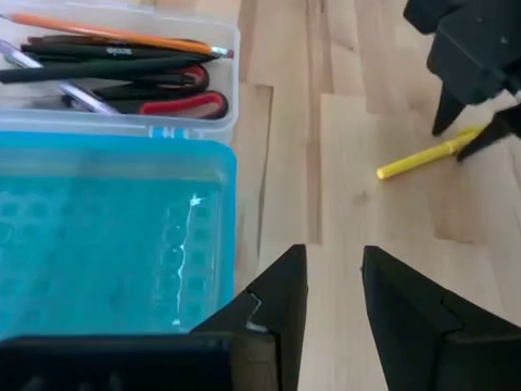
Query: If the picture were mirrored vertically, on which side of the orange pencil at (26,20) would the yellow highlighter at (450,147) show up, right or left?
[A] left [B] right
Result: [B]
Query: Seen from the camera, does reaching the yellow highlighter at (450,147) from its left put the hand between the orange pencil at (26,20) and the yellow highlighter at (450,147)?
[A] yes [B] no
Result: [A]
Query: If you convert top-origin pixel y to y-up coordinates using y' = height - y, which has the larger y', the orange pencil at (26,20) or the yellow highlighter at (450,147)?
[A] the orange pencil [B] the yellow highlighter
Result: [A]
